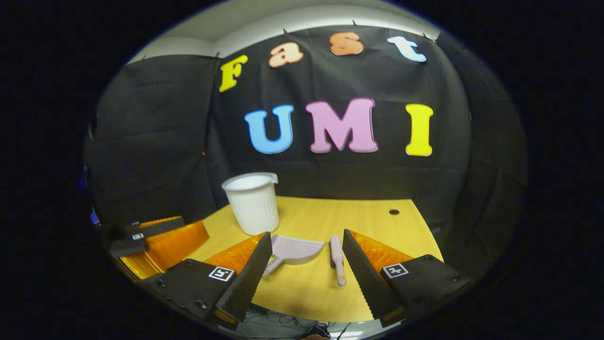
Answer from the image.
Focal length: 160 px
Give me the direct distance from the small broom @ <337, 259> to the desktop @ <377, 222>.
28.2 centimetres
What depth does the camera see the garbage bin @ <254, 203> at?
44.8 centimetres
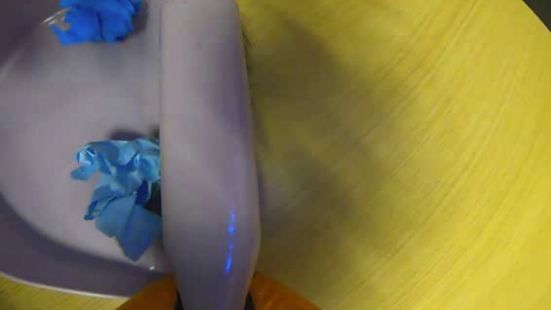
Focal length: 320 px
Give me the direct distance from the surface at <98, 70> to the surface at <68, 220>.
9.7 centimetres
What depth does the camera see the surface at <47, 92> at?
14.3 centimetres
